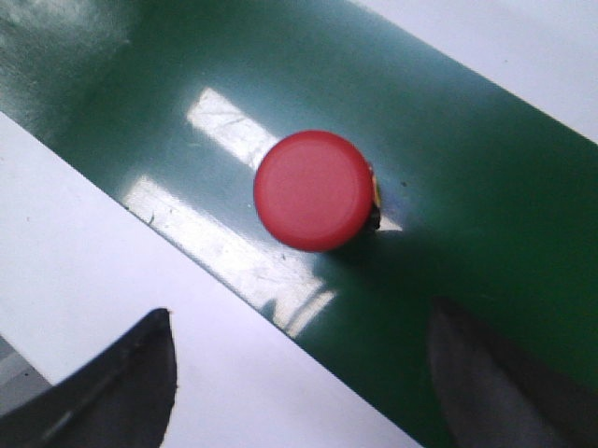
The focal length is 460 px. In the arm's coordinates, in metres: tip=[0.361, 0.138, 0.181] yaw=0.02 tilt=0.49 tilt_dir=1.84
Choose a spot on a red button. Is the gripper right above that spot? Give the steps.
Red button: pixel (312, 187)
Spot straight below the gripper: (333, 307)
Offset right in the picture ≈ 0.002 m
Offset up in the picture ≈ 0.038 m
Picture right, in the arm's axes = (cos(yaw), sin(yaw)) = (cos(0.02), sin(0.02)) = (1.000, 0.020)
Picture up, in the arm's axes = (-sin(yaw), cos(yaw)) = (-0.020, 1.000)
Move = offset right * picture right + offset up * picture up = 0.002 * (1.000, 0.020) + 0.038 * (-0.020, 1.000) = (0.001, 0.038) m
Target = tip + move = (0.361, 0.138) + (0.001, 0.038) = (0.362, 0.176) m
Length of the move = sqrt(0.001^2 + 0.038^2) = 0.038 m
Lined up (within 0.02 m)? 0.038 >= 0.02, so no
